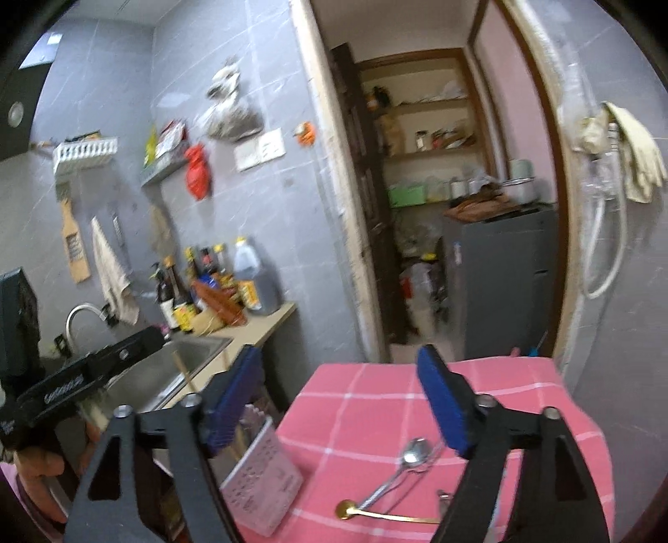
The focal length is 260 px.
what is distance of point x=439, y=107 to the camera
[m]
Around 1.516 m

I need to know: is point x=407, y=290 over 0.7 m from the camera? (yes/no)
Yes

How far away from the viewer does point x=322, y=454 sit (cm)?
Around 30.4 cm

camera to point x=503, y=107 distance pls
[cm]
Around 104.4 cm

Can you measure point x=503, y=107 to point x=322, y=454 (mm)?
Around 1842 mm

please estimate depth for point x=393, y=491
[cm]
Around 22.6 cm

